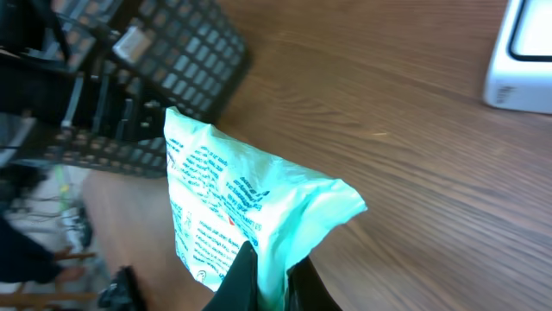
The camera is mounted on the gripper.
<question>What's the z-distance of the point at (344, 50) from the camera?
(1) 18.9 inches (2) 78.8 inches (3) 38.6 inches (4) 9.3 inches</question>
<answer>1</answer>
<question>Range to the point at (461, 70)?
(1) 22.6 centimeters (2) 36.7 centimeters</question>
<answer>2</answer>
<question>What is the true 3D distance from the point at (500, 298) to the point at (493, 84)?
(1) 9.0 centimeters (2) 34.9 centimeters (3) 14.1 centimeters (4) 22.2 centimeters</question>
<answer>4</answer>
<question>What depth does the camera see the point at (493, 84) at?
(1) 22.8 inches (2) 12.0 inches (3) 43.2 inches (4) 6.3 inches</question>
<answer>2</answer>
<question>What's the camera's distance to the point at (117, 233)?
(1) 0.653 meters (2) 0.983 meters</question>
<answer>1</answer>
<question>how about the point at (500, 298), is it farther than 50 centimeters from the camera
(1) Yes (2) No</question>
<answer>2</answer>
